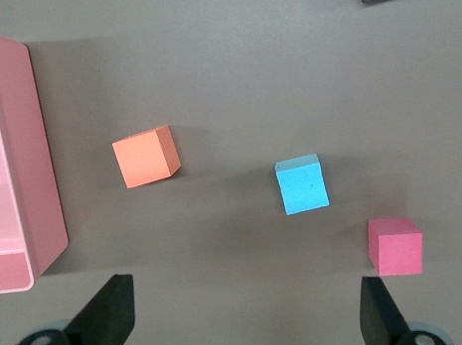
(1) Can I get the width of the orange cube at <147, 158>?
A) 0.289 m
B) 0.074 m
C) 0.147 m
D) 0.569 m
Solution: B) 0.074 m
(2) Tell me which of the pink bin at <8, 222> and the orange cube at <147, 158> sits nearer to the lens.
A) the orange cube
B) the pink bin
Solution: A) the orange cube
